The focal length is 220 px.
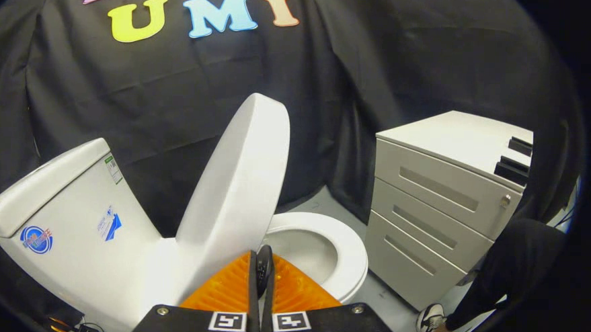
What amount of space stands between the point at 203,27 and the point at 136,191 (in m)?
0.929

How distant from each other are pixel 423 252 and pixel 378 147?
31.3cm

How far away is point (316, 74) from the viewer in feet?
3.507

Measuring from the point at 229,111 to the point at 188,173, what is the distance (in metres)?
0.365

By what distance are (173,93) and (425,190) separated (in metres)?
0.958

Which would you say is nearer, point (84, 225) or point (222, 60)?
point (84, 225)

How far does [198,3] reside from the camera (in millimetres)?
703

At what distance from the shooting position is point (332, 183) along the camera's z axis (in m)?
1.244

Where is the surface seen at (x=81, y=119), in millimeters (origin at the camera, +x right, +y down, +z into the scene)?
(-900, -228, 584)

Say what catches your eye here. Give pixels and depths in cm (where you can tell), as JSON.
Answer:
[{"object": "toilet lid", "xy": [238, 181]}, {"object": "tank", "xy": [63, 208]}, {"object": "drawer cabinet", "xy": [446, 201], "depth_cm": 35.2}, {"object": "bowl", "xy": [349, 248], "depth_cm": 37.5}]

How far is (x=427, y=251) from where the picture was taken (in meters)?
0.412

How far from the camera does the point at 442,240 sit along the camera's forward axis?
1.215ft

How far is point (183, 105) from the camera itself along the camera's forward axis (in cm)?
81.2

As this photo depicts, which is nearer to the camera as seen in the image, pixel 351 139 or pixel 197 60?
pixel 197 60

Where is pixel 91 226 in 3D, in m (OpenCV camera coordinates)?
(-0.268, 0.097, 0.188)

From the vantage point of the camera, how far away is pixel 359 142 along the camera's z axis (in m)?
1.069

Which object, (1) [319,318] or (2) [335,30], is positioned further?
(2) [335,30]

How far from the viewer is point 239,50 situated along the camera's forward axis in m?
0.857
